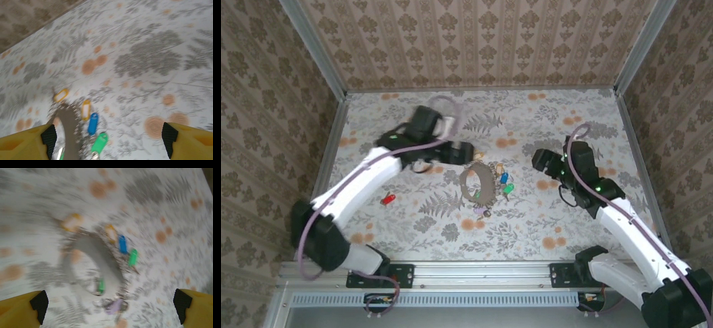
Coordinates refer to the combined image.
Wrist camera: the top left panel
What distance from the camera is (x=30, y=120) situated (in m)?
0.393

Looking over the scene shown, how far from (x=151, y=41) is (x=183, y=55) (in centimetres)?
7.4

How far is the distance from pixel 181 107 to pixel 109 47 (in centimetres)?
21.8

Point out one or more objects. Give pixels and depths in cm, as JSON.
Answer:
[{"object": "blue key", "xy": [93, 123], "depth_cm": 28.9}]

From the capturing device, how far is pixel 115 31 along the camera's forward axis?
0.351 meters

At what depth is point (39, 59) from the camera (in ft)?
1.564

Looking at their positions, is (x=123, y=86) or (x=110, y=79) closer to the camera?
(x=123, y=86)

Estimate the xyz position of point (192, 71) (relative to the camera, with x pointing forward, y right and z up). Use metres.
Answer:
(0.237, 0.156, 0.015)

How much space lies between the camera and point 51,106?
14.64 inches

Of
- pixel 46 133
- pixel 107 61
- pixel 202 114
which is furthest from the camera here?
pixel 107 61

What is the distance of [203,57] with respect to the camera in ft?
0.774

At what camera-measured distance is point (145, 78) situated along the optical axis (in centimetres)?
27.3

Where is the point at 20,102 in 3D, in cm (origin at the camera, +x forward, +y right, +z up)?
(44.6, -30.3, -7.8)

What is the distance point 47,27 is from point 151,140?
53.7 cm

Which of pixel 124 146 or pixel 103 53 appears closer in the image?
pixel 124 146

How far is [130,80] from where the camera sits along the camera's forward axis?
28.6 cm

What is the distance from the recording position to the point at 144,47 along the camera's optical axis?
297 mm

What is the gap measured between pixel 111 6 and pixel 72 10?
6.85 inches
